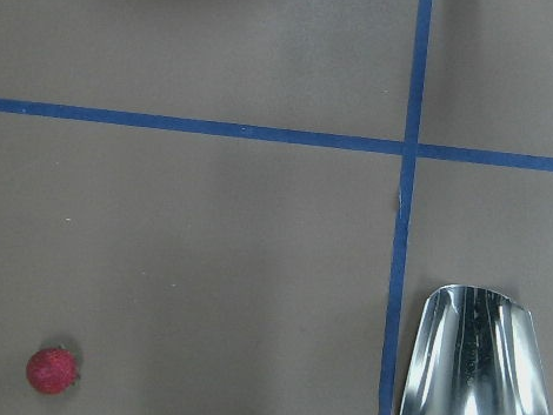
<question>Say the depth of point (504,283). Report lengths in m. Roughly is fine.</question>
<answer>0.38 m.</answer>
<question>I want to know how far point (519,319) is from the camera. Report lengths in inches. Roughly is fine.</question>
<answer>Maybe 14 in.</answer>
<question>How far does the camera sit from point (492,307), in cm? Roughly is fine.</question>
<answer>It's roughly 37 cm from the lens.</answer>
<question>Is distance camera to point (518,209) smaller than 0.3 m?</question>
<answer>No.</answer>
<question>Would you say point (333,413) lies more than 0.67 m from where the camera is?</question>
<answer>No.</answer>
